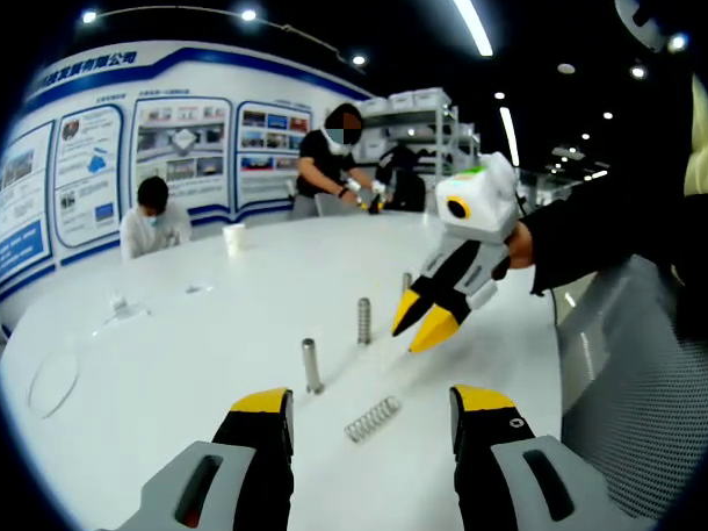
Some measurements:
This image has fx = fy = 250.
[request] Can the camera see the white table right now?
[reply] Yes
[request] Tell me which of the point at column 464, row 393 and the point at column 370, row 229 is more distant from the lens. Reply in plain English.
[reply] Between the point at column 370, row 229 and the point at column 464, row 393, the one that lies farther from the camera is the point at column 370, row 229.
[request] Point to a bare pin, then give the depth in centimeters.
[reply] column 311, row 364, 20 centimeters
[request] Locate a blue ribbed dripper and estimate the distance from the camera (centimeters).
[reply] I can't answer that: there isn't a blue ribbed dripper in the photo.
